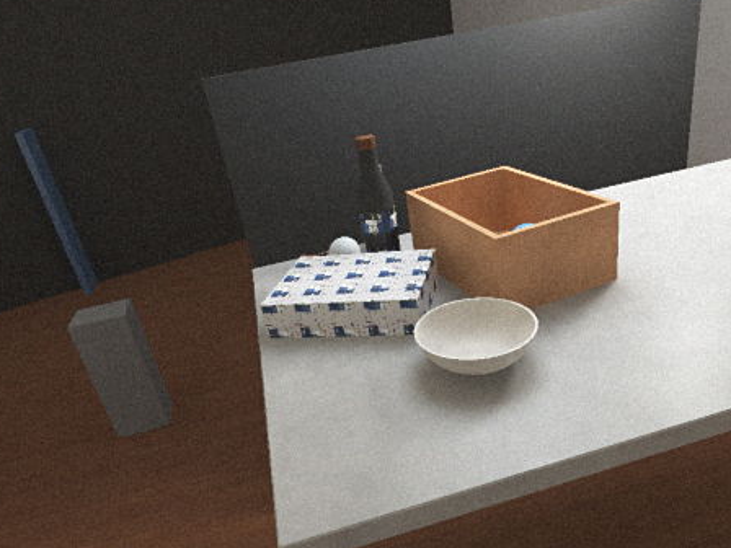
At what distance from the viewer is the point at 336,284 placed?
0.861m

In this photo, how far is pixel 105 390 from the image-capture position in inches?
85.92

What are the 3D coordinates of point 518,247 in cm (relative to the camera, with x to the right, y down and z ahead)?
(20.4, -3.6, 76.6)

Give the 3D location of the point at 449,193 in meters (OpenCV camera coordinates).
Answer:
(0.151, -0.143, 1.034)

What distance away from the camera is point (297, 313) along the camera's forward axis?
0.830 metres

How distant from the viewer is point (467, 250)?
0.840m

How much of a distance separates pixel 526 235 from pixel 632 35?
92.4cm

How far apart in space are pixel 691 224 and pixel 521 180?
30.3 centimetres

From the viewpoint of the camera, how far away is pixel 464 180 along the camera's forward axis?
1.035 metres

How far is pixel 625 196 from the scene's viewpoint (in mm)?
1162

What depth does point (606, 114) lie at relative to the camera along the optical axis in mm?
1458

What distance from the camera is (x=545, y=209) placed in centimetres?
95.8

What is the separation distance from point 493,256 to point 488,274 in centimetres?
3.7

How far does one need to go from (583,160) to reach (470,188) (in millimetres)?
597

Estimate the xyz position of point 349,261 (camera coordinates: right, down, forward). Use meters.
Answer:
(-0.024, -0.019, 0.935)

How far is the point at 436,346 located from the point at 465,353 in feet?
0.125

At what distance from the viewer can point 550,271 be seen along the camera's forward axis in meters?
0.798

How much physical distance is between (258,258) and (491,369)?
0.870 meters
